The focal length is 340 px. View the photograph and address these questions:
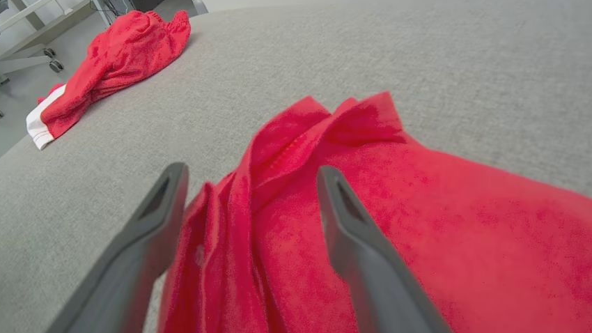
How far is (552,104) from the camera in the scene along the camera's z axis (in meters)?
0.180

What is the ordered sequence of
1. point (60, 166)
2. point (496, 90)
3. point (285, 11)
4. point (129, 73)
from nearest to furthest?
point (496, 90) → point (60, 166) → point (129, 73) → point (285, 11)

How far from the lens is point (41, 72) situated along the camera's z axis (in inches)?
77.31

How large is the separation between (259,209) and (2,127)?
6.922ft

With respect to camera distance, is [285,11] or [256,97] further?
[285,11]

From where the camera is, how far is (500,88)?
19.8cm

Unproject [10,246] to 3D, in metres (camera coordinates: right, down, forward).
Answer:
(-0.222, 0.063, 0.239)

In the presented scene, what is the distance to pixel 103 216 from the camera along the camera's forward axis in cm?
22.3

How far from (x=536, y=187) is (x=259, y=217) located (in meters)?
0.095

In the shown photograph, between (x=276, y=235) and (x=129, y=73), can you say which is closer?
(x=276, y=235)

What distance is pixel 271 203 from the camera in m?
0.138

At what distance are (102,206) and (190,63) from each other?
19.3 centimetres

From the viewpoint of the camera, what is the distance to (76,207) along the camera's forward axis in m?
0.241

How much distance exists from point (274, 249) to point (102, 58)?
36.3 centimetres

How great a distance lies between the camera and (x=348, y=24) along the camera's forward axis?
1.048ft

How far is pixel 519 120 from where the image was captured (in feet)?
0.584

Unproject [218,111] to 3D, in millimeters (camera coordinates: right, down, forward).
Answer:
(-63, -45, 267)

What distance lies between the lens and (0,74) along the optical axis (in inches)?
77.49

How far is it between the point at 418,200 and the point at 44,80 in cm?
233.2

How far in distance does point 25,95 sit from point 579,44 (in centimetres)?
236.9

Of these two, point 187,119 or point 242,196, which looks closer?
point 242,196

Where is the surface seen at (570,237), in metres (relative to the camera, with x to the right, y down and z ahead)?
(0.079, 0.021, 0.106)

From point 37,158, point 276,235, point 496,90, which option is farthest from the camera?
point 37,158
